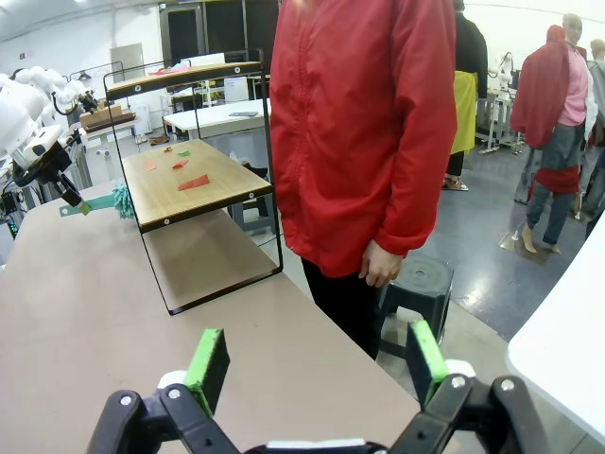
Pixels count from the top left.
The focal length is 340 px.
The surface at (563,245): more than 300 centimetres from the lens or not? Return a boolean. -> False
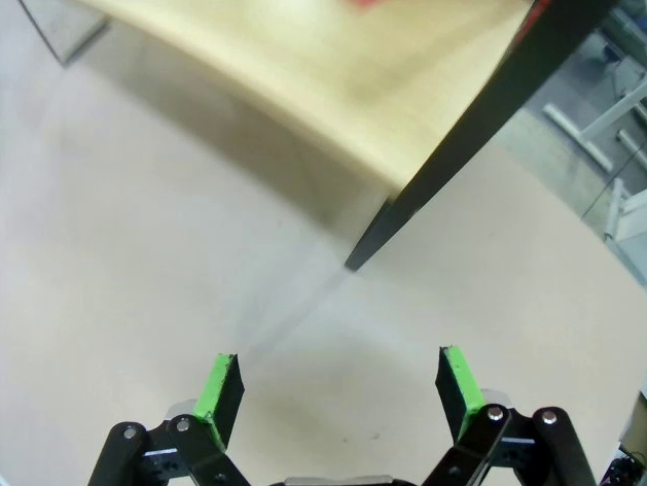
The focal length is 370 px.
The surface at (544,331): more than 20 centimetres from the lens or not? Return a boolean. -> True
